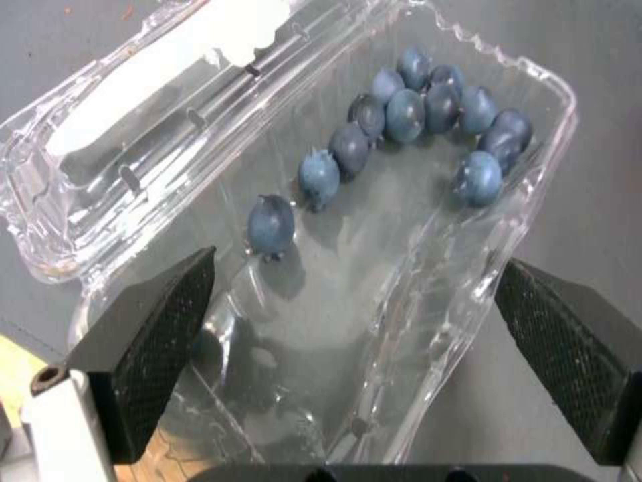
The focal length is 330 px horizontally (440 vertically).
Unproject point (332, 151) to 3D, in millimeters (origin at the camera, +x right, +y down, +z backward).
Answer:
(4, -34, -155)

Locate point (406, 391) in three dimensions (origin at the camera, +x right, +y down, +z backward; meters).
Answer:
(0.031, 0.041, -0.123)

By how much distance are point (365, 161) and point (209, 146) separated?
0.249ft

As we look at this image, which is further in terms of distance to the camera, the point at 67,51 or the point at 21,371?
the point at 67,51

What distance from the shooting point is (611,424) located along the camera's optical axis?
7.1 cm

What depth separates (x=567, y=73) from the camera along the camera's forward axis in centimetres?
21.3

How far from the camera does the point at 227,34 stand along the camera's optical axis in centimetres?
16.2

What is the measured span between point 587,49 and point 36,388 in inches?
12.39

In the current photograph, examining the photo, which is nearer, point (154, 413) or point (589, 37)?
point (154, 413)

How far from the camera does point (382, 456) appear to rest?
4.46 inches

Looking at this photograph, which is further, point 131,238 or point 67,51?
point 67,51

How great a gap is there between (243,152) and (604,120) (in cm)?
21.4

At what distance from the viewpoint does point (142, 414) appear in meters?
0.08

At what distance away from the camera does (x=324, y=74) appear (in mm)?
193

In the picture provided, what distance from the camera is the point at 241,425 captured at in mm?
116

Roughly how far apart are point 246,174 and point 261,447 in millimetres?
93

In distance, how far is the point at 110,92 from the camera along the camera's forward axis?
0.482ft
